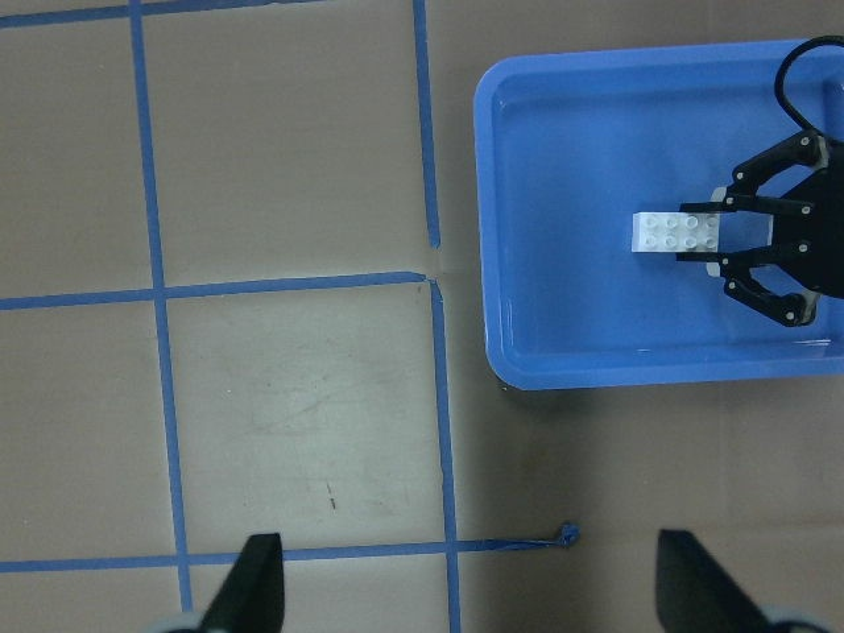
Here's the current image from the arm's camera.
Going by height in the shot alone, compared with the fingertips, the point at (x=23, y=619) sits lower.
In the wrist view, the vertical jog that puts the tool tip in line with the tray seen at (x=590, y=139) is 167 mm up.
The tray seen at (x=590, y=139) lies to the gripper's right.
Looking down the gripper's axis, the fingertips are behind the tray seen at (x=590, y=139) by 374 mm.
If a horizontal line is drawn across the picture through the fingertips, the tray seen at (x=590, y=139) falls above it.
